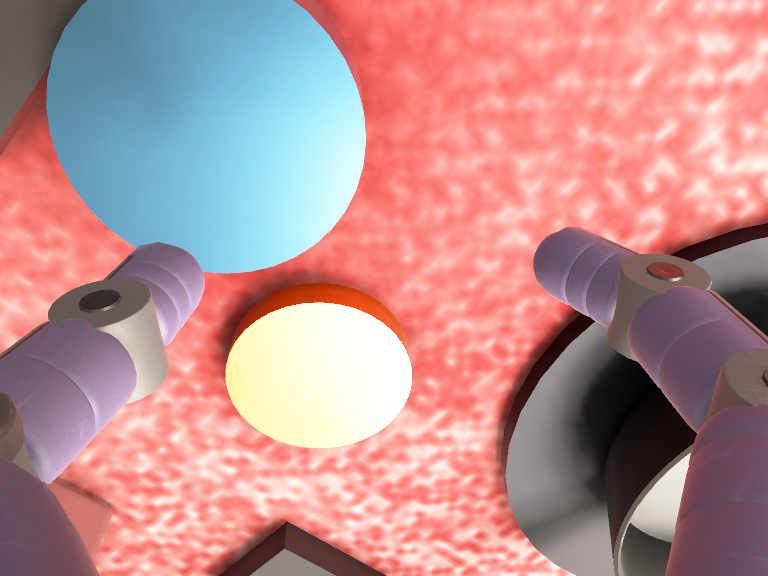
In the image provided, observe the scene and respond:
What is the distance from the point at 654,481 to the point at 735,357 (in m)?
0.16

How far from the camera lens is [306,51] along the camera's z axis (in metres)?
0.17

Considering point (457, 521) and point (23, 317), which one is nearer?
point (23, 317)

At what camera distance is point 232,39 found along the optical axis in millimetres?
164

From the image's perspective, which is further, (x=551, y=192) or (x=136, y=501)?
(x=136, y=501)

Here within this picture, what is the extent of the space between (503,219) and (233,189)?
10.4 cm

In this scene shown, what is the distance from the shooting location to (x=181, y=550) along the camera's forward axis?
1.059ft

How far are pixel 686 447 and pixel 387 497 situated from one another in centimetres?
14.7

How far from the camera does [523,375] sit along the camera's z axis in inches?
10.80

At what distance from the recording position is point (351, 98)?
0.569 feet

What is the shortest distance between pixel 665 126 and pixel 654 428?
0.12 m

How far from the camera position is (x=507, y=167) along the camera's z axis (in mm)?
224

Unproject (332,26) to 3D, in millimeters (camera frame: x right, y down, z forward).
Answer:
(-16, -79, 184)

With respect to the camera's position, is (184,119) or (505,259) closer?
(184,119)

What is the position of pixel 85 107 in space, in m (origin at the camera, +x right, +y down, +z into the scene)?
(-0.084, -0.051, 0.171)

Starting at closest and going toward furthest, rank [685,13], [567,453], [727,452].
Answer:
1. [727,452]
2. [685,13]
3. [567,453]

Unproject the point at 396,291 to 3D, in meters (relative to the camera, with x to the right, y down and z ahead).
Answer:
(0.005, 0.001, 0.248)

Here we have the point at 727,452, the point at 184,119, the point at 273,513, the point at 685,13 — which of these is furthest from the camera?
the point at 273,513

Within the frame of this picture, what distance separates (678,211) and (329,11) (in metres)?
0.15

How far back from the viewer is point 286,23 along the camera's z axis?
0.533 ft

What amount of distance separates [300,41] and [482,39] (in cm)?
6.7

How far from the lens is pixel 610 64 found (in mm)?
207

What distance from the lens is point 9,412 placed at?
0.08 meters
